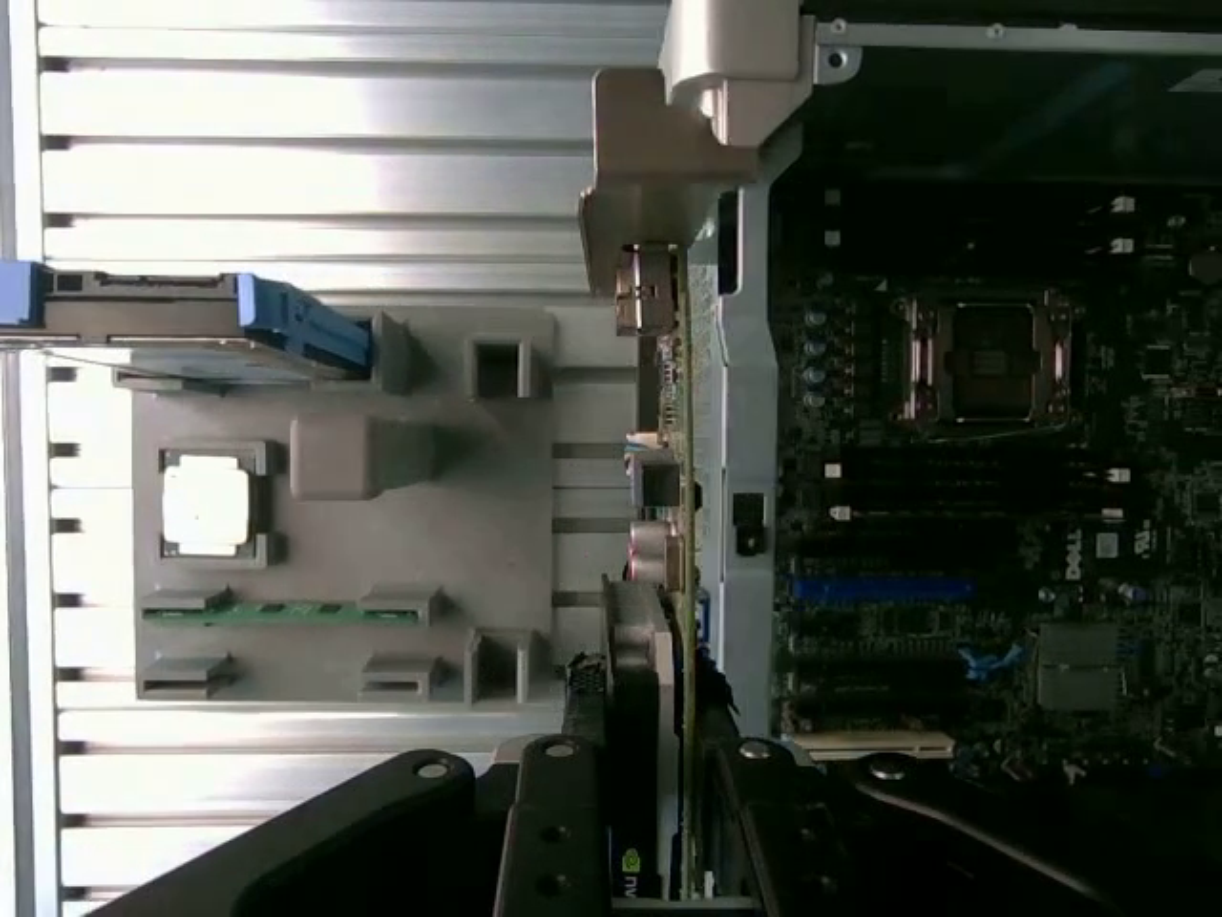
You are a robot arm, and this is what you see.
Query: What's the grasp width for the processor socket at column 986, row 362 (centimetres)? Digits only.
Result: 8.7
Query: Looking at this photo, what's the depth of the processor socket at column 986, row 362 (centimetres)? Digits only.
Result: 38.3
